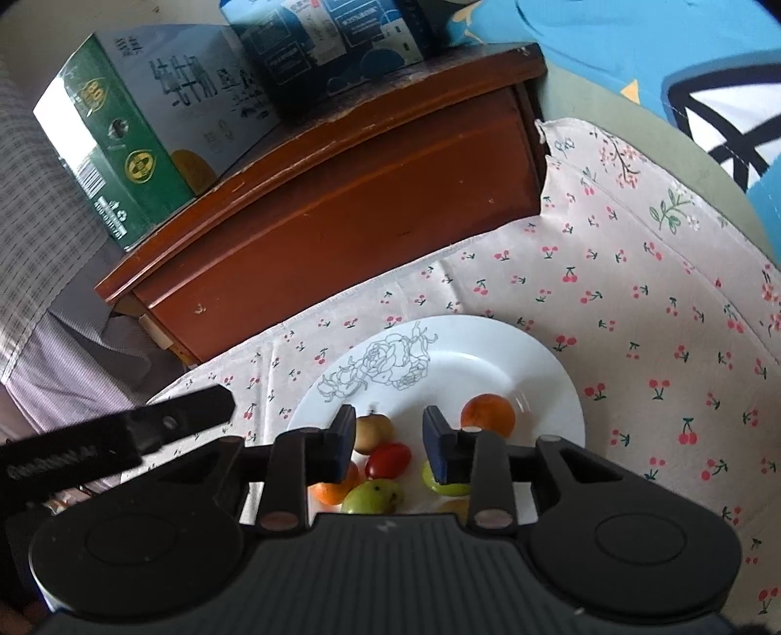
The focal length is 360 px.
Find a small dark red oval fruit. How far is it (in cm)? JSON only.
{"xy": [389, 461], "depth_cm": 20.5}
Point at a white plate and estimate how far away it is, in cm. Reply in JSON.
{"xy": [443, 360], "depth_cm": 25.8}
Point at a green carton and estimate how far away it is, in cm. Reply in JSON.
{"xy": [147, 113], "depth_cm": 21.1}
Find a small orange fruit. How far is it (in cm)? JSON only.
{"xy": [489, 411], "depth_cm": 18.9}
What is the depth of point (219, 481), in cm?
6.6
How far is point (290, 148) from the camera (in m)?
0.25
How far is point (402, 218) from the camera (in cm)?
32.1
